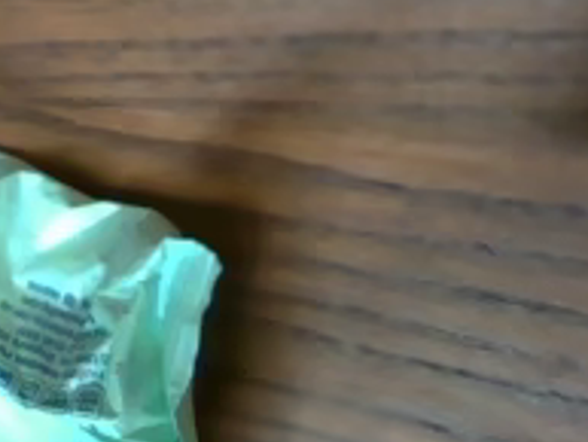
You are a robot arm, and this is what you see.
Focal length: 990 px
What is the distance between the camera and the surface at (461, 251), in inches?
5.5 inches, roughly.

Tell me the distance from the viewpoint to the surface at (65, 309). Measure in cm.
Depth: 13.7 centimeters.

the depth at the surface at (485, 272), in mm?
141 millimeters, roughly.

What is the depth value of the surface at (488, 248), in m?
Roughly 0.139 meters.

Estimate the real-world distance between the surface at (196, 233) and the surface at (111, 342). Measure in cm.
Roughly 2.5 centimeters in a straight line.

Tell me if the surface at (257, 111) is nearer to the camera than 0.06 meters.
nope

